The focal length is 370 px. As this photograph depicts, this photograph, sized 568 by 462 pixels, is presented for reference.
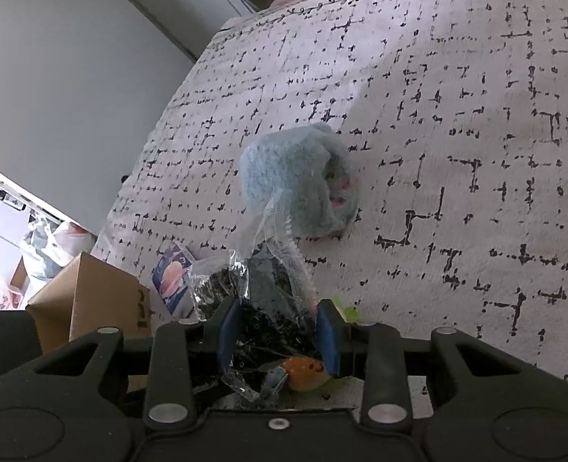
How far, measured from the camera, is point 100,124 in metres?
1.316

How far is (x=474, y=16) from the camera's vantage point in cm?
27.6

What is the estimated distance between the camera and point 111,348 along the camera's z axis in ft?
0.255

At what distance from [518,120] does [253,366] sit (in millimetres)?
228

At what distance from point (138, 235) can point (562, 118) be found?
1.555 feet

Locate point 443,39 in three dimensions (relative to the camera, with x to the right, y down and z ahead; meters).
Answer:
(0.148, -0.175, 0.288)

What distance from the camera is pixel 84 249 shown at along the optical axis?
4.403 feet

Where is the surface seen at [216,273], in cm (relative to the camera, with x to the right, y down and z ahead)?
(-2.7, 1.7, 14.7)

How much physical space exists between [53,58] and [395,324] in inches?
58.42

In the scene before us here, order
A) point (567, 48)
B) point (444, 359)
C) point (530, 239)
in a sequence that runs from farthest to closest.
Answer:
point (567, 48)
point (530, 239)
point (444, 359)

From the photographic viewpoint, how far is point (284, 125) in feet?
1.258

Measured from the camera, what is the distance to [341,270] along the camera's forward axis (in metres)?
0.248

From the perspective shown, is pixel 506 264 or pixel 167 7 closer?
pixel 506 264

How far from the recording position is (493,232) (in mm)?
195

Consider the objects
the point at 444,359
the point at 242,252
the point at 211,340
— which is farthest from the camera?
the point at 242,252

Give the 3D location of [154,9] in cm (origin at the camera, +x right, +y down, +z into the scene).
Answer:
(-54.9, -93.6, 131.5)

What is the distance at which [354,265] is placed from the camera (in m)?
0.244

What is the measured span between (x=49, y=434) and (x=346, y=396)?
19.1 cm

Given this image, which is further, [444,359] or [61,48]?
[61,48]

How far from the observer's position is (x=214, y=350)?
9.0cm

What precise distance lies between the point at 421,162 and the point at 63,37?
1.466 metres

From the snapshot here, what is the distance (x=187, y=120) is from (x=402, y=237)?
1.313 feet

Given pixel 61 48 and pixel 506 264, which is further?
pixel 61 48
